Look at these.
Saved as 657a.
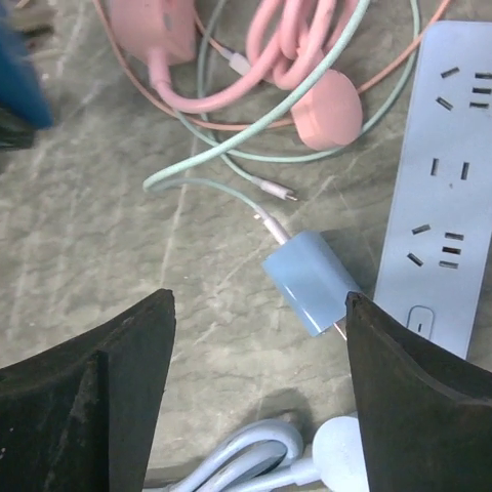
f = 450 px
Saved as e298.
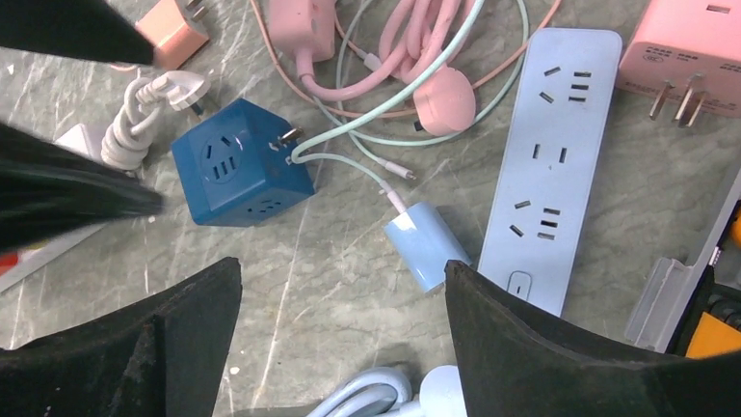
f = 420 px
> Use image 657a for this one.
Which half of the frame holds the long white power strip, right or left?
right
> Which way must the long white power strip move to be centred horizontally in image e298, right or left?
left
